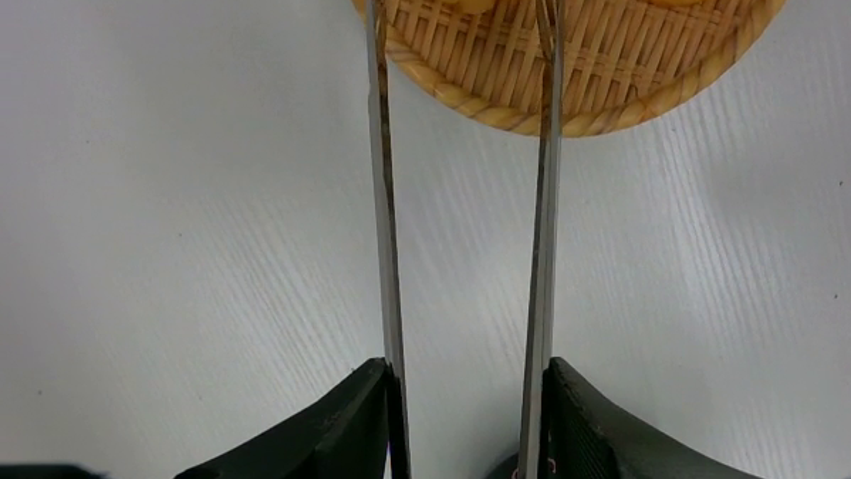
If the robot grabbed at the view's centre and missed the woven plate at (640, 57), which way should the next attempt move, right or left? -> right
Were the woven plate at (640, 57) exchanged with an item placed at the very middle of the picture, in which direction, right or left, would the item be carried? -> right
